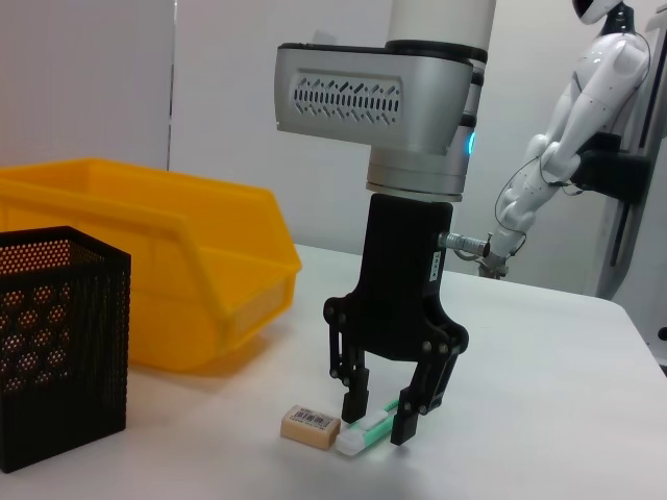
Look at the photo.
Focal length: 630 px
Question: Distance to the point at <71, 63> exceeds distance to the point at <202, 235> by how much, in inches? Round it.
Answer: 10 inches

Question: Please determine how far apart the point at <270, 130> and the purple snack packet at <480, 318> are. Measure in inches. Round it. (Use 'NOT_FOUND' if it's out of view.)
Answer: NOT_FOUND

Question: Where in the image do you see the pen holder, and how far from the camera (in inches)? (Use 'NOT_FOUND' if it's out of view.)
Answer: <57, 349>, 13 inches

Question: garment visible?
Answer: No

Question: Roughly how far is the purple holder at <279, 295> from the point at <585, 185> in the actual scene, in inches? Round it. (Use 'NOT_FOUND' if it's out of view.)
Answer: NOT_FOUND

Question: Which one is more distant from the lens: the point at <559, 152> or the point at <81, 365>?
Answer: The point at <559, 152>

